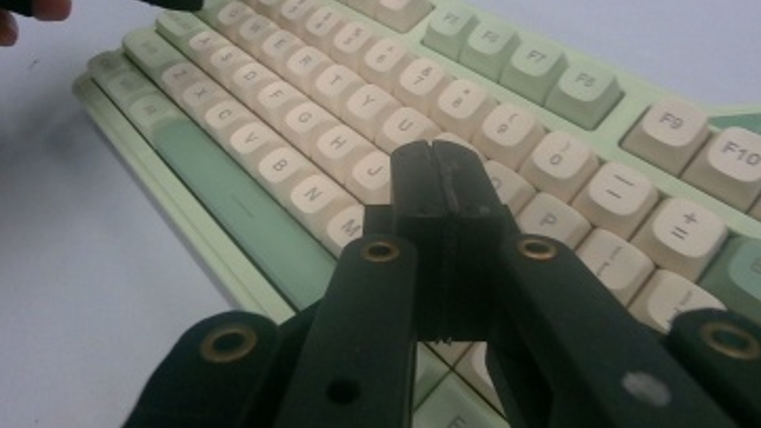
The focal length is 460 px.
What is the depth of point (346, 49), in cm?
17.7
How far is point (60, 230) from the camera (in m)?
0.192
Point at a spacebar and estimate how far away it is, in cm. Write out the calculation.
Location: (287, 254)
Endpoints: (224, 228), (262, 191)
Apparent size = sqrt((262 - 224)^2 + (228 - 191)^2) = 53 px
Real size ≈ 1.7 cm
Depth = focal length * real size / apparent size = 460 * 1.7 / 53 = 14.8 cm
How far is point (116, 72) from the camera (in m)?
0.201
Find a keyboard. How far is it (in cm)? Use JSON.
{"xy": [258, 100], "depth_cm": 17.5}
